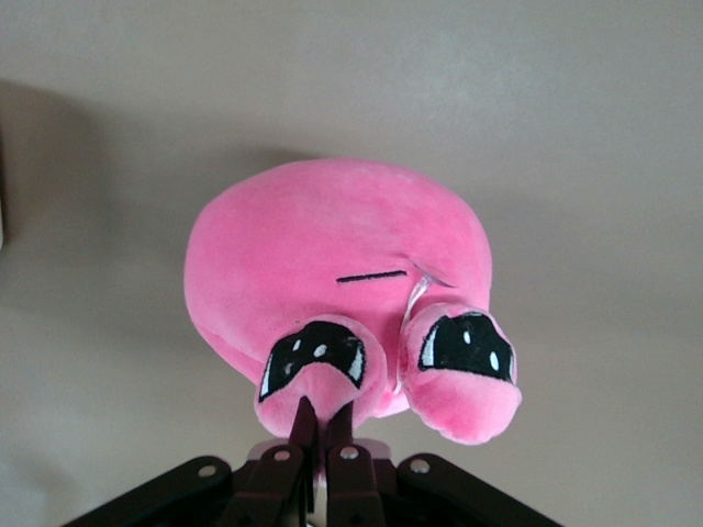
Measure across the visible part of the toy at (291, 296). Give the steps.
Physical size ~ 17.0 cm
Edge pixels: (186, 293), (488, 304)
Size in the image = sqrt((488 - 186)**2 + (304 - 293)**2) = 302 px
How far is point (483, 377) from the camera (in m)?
0.172
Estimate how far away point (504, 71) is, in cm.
40.3
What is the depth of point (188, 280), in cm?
25.3
